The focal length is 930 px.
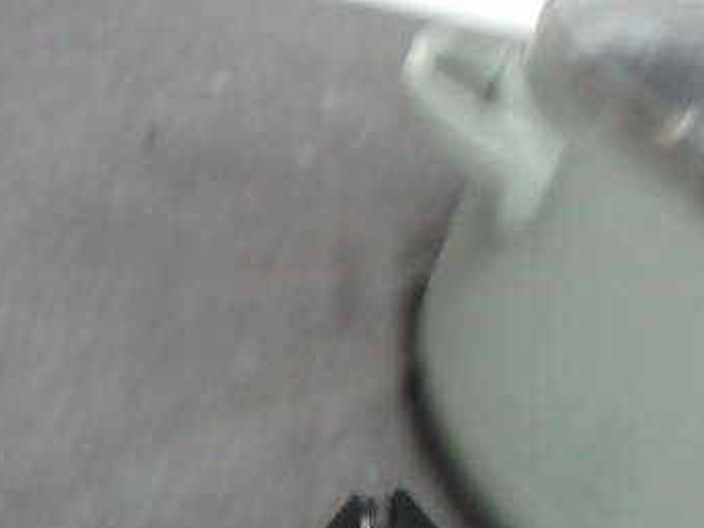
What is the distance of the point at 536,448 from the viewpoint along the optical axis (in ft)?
0.834

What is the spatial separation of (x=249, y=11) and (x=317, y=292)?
31.9 cm

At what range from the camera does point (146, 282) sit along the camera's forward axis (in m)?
0.364

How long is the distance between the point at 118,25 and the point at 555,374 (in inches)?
16.31

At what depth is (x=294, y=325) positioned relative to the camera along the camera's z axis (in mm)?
363

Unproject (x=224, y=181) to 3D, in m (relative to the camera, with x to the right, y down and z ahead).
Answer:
(-0.060, -0.039, 0.444)

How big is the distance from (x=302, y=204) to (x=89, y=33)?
0.638ft

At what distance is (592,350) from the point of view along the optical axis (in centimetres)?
23.4

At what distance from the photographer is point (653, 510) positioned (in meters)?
0.229

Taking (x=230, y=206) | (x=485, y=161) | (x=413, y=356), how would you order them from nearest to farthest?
1. (x=485, y=161)
2. (x=413, y=356)
3. (x=230, y=206)

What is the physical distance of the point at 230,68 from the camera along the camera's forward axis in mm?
554

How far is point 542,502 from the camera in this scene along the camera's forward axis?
0.835ft

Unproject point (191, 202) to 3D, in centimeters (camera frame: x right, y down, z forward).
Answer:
(-7.1, -2.7, 42.1)

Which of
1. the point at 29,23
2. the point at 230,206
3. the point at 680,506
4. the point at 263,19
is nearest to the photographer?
the point at 680,506

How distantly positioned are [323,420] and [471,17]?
50.2cm

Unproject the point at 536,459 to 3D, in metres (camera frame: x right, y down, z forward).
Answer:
(0.051, 0.054, 0.254)

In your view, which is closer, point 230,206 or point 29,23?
point 230,206

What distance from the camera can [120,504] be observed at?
0.273 metres

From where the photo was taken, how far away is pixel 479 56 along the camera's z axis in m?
0.295

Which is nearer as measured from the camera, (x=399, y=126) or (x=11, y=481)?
(x=11, y=481)

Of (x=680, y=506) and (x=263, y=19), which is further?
(x=263, y=19)

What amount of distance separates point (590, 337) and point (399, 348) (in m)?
0.139

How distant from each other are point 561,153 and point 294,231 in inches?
7.82
